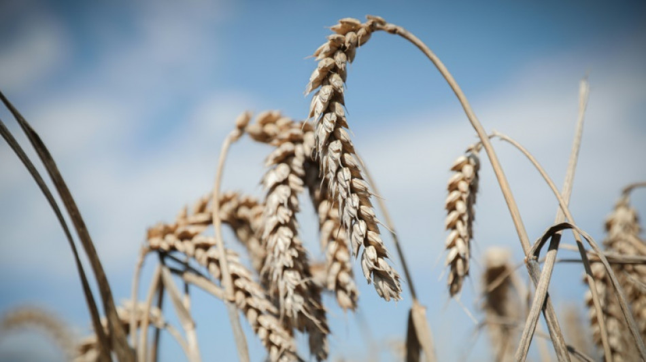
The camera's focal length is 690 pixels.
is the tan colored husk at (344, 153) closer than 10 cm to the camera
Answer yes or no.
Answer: no
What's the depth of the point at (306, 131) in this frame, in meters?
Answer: 0.306
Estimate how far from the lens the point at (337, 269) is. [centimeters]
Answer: 28.2
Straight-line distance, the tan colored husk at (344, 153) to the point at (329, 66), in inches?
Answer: 1.2
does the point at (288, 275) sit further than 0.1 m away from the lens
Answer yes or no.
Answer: yes
